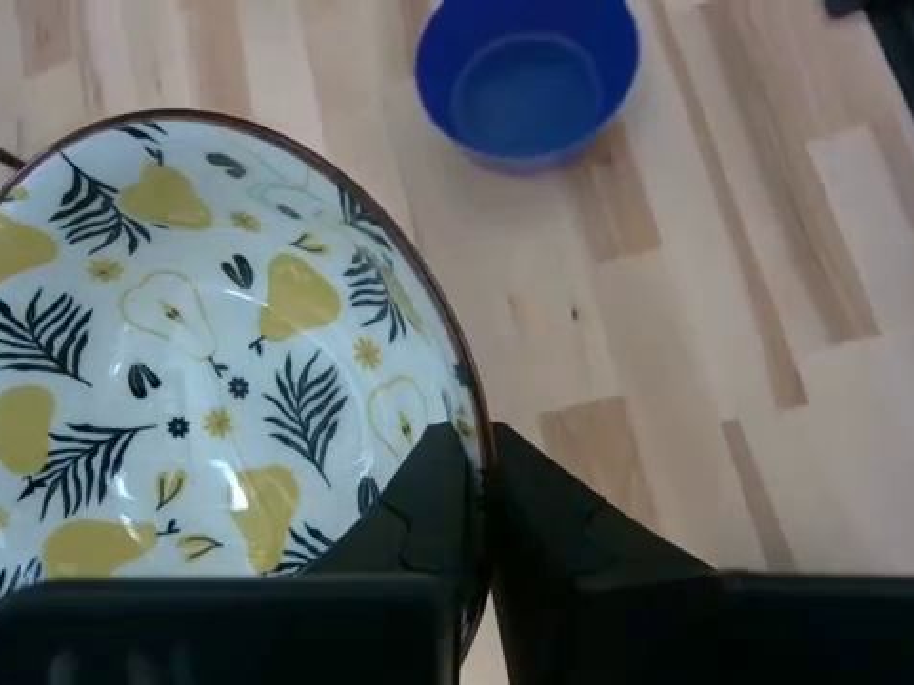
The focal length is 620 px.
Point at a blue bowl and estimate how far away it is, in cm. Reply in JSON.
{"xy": [524, 59], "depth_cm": 38.9}
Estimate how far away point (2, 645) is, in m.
0.036
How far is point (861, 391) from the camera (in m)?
0.315
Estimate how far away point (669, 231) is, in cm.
35.2
